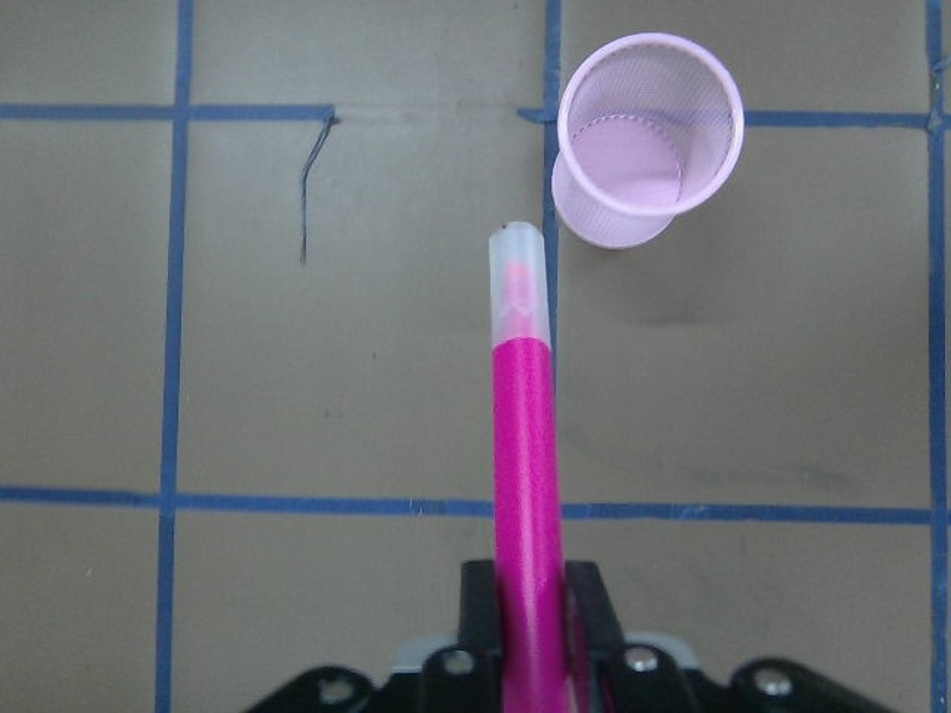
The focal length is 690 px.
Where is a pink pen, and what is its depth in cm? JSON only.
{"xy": [529, 568], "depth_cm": 14.6}
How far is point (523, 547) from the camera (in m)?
0.148
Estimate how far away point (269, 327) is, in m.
0.439
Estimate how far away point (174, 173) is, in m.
0.445
